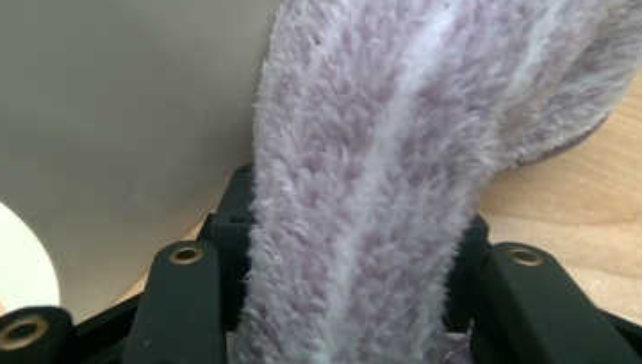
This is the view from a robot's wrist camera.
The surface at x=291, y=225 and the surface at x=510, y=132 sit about 4.1cm from each other.
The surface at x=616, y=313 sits 10.8cm from the camera.
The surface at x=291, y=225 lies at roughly 6.8cm from the camera.
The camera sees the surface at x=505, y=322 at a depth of 6.2cm.
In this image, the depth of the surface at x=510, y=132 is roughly 6.9cm.
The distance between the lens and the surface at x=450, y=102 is 6.2cm.
